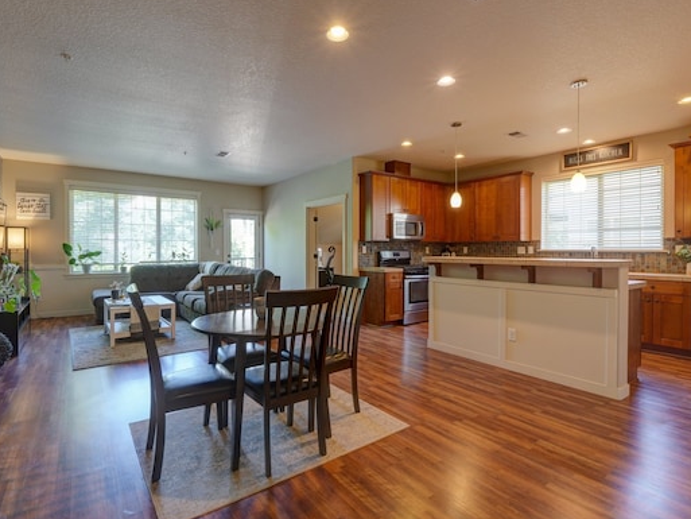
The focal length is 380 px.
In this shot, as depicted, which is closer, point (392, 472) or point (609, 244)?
point (392, 472)

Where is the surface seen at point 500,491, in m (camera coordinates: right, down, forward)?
(0.79, 1.18, 1.94)

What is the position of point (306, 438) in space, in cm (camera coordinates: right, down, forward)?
(-26, 117, 245)

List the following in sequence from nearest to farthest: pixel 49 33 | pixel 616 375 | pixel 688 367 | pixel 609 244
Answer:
pixel 49 33, pixel 616 375, pixel 688 367, pixel 609 244

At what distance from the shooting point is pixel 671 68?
3087 mm

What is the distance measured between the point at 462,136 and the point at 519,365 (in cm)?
298

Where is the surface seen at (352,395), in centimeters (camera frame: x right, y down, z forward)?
(5, 111, 309)

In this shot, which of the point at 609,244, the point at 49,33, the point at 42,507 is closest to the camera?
the point at 42,507

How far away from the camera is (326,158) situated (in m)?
6.17

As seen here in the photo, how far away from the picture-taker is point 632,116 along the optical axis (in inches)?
168

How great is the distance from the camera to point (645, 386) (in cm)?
343

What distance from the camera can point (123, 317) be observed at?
530cm

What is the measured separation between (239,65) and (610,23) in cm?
260

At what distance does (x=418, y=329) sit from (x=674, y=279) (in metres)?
3.09

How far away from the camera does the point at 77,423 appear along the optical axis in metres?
2.61

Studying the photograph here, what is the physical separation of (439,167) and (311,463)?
6053 mm

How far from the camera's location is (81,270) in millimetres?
6738

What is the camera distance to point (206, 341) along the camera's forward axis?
4754 mm

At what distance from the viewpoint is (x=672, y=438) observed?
2.49 metres

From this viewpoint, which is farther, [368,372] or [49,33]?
[368,372]

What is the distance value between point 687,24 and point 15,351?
6.66 metres

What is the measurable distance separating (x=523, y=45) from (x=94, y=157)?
6214mm

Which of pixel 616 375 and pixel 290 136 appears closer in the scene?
pixel 616 375
